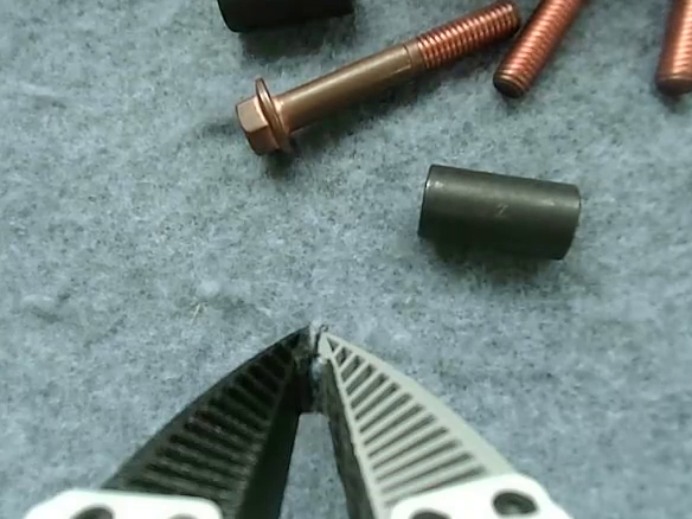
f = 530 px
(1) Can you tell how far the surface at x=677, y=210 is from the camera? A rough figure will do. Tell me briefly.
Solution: I'd say 131 millimeters.
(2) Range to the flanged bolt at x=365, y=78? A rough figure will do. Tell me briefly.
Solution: Depth: 136 millimeters.
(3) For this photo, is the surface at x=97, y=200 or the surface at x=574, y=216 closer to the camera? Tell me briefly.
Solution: Pretty sure it's the surface at x=574, y=216.
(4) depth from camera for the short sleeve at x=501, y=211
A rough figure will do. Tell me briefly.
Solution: Maybe 122 millimeters.
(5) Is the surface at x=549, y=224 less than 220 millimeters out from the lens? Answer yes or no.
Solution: yes
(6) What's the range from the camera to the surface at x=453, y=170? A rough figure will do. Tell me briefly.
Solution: Maybe 127 millimeters.
